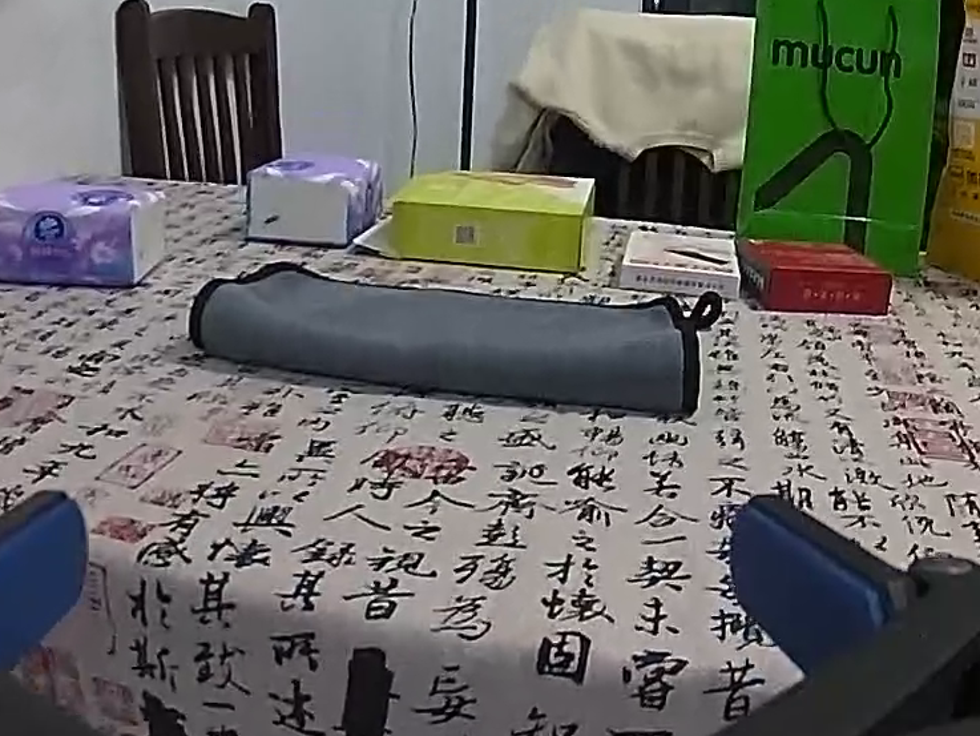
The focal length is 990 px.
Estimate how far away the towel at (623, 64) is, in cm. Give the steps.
True size ≈ 26.7 cm
Endpoints: (622, 155), (624, 12)
Size in pixels = sqrt((624 - 622)^2 + (155 - 12)^2) = 143 px
Depth = focal length * true size / size in pixels = 990 * 26.7 / 143 = 184.8 cm
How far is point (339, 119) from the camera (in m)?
2.058
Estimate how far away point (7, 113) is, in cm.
112.3
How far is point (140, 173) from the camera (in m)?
1.375
